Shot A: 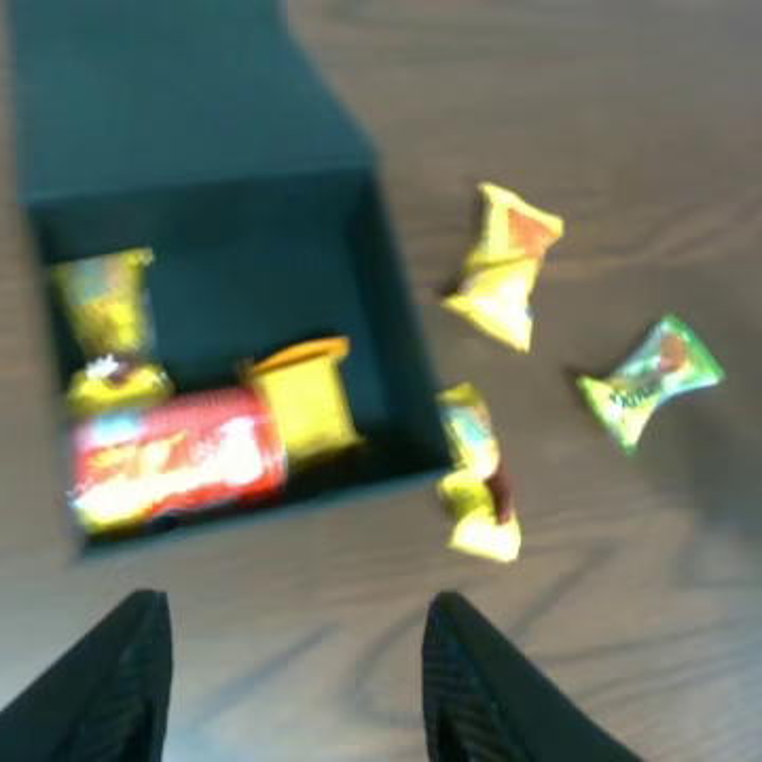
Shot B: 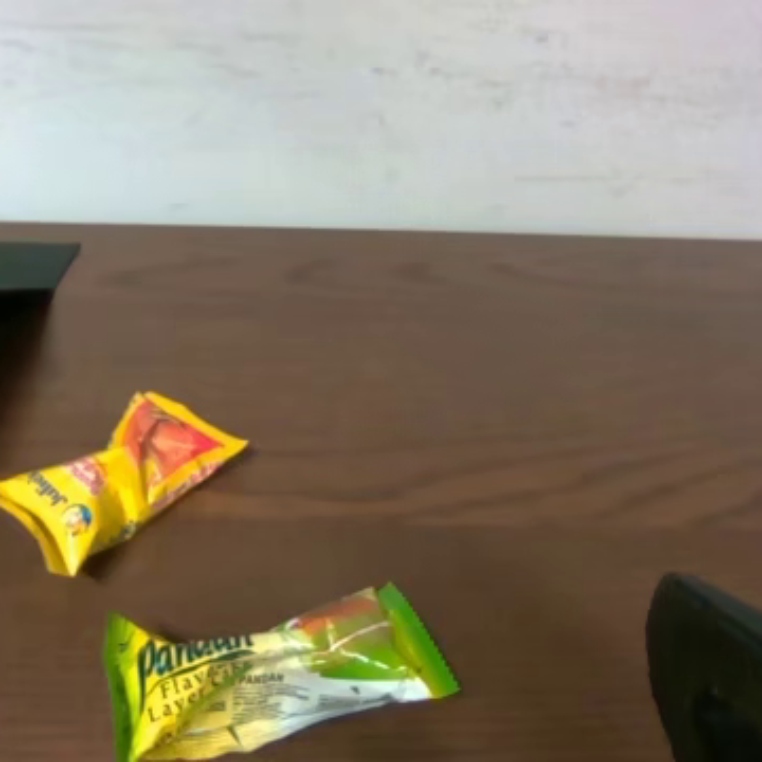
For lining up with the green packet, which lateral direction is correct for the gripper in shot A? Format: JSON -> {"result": "right"}
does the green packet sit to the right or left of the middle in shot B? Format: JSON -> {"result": "left"}
